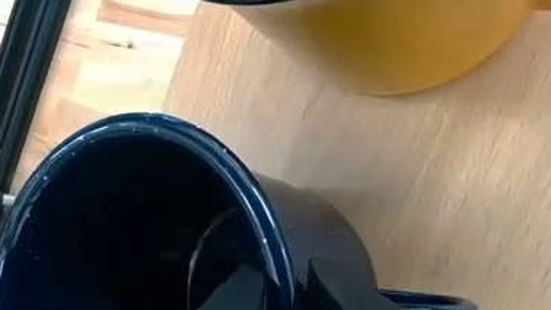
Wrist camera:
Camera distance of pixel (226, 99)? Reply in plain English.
Along the camera's viewing axis, pixel (226, 99) is 8.6 inches out.

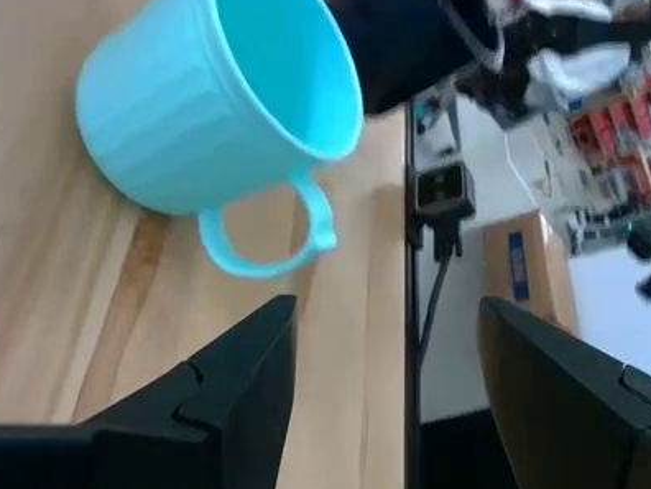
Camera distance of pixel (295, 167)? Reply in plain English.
Along the camera's viewing axis, pixel (295, 167) is 7.6 inches out.

